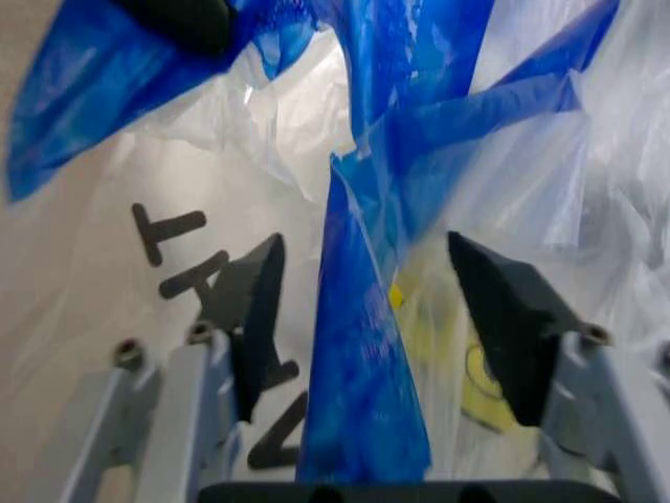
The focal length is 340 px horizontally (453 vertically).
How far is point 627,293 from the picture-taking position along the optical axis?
163 mm

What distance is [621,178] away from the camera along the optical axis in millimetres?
175

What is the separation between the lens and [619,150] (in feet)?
0.585

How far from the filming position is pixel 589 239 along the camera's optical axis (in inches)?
7.29

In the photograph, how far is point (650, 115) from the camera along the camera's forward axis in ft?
0.554

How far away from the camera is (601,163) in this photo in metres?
0.185

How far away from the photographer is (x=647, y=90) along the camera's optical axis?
6.76 inches

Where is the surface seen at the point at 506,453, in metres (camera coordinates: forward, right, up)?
(0.206, 0.107, -0.091)

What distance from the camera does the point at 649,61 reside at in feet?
0.567

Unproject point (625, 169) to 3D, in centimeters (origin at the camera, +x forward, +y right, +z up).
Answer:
(17.5, 15.3, 3.3)

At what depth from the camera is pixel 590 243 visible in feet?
0.604
